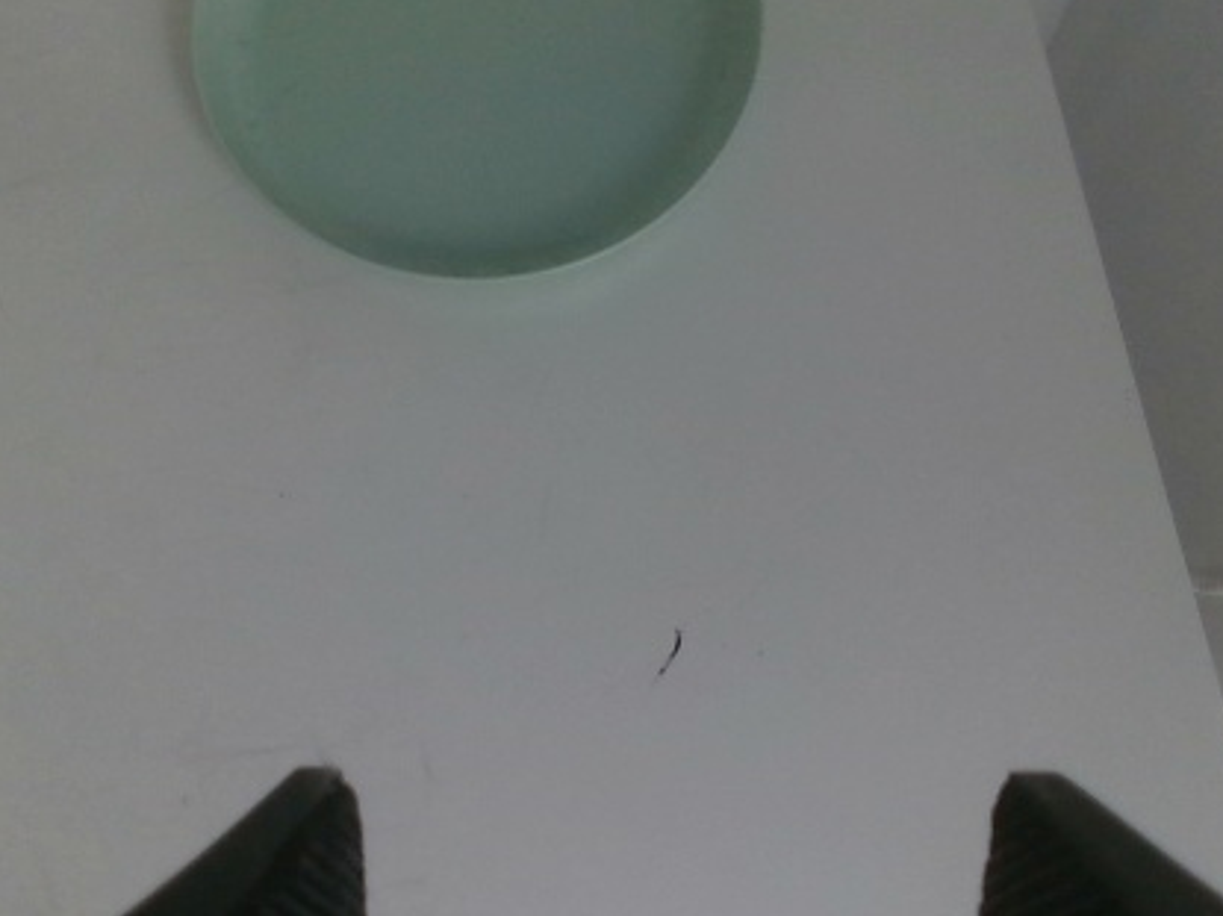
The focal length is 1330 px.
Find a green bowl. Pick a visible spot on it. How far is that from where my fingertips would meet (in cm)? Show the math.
Where the fingertips would meet: pixel (666, 875), depth ~ 11.9 cm
Green bowl: pixel (472, 101), depth ~ 45.7 cm
Ahead = object depth - fingertip depth = 45.7 - 11.9 = 33.8 cm
Right of the fingertips ~ -4.5 cm
Down from the fingertips ~ -17.4 cm
Distance = sqrt(ahead**2 + right**2 + down**2) = sqrt(33.8**2 + (-4.5)**2 + (-17.4)**2) = 38.3 cm
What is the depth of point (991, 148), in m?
0.448
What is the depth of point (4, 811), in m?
0.390
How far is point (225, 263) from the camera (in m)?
0.441
